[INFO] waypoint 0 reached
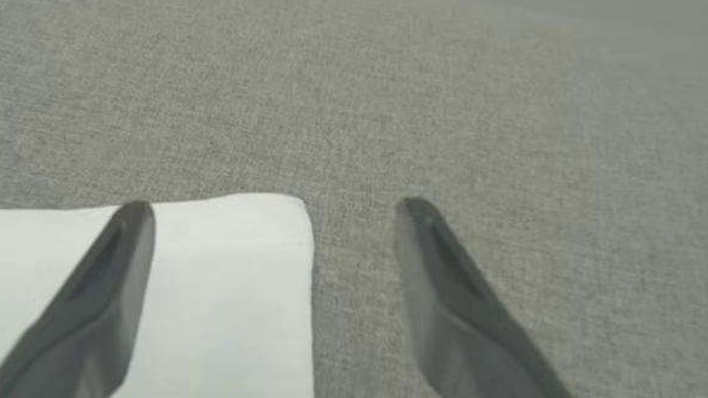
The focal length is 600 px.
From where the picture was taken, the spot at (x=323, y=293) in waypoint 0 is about 13.7 cm away.
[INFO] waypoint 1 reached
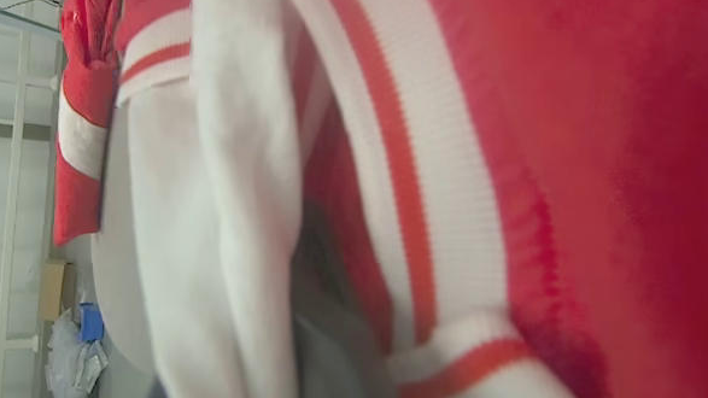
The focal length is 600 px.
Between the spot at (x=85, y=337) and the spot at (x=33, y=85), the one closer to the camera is the spot at (x=85, y=337).
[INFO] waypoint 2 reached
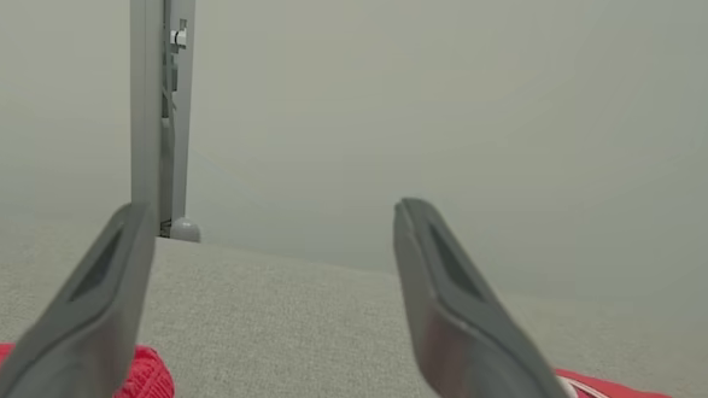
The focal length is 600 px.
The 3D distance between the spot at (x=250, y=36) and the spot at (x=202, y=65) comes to 6.8 cm.
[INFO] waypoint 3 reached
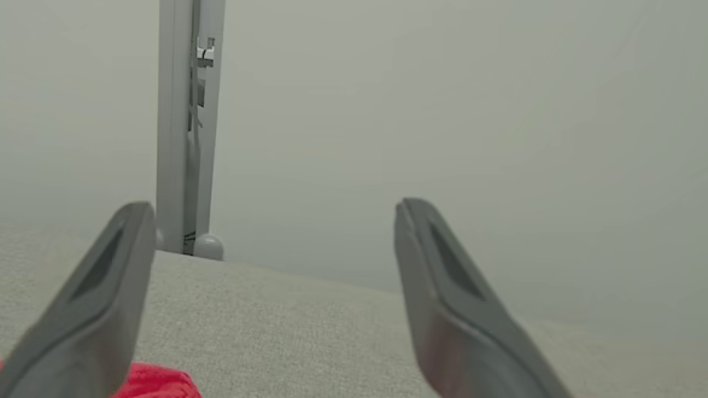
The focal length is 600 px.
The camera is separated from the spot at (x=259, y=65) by 67.2 cm.
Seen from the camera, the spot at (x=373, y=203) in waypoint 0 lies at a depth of 15.5 cm.
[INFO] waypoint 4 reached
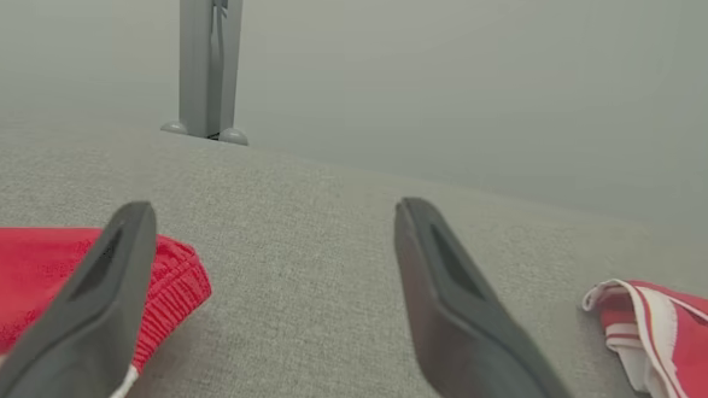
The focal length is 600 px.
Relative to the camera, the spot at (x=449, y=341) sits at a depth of 8.3 cm.
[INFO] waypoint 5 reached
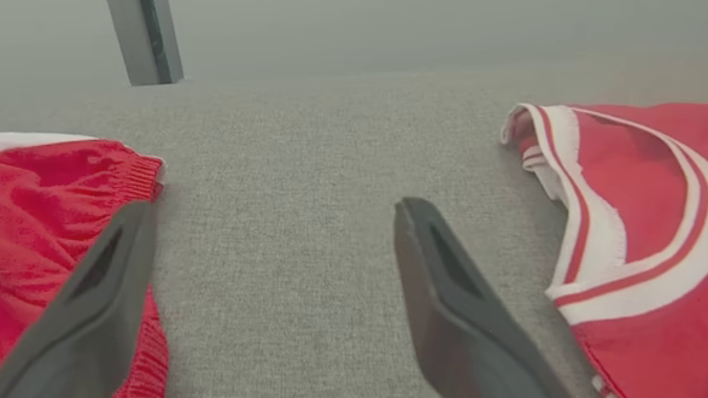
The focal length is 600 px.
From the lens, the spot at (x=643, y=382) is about 19.1 cm away.
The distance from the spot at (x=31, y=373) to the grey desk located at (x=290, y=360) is 15.1 cm.
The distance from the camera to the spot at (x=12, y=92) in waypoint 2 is 67.5 cm.
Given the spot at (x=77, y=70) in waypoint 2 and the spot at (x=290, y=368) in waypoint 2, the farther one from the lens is the spot at (x=77, y=70) in waypoint 2.
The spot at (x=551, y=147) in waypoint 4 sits 70.4 cm from the camera.
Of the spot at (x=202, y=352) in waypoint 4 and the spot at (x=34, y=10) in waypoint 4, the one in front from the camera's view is the spot at (x=202, y=352) in waypoint 4.
